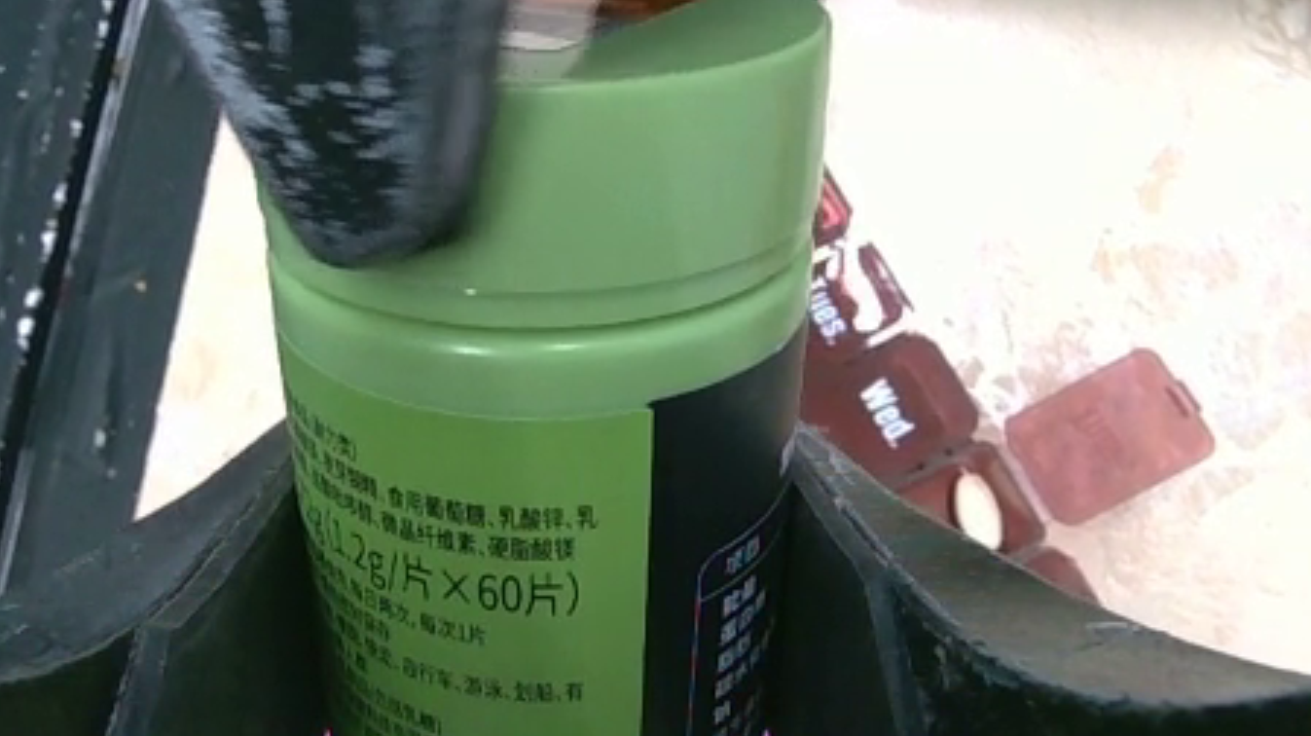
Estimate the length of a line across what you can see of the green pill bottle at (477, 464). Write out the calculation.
Real span ≈ 4.4 cm
Edges: (297, 451), (783, 486)
Apparent span = √((783 − 297)² + (486 − 451)²) = 487 px
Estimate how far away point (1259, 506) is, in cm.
27.8
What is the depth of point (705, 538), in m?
0.097
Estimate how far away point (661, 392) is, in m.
0.088
